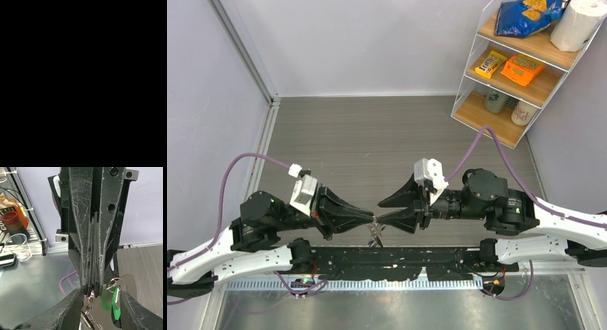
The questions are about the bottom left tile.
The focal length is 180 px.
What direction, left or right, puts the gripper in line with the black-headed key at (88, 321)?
I'd say left.
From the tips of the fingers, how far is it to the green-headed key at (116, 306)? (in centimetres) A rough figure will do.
I'd put it at 5 centimetres.
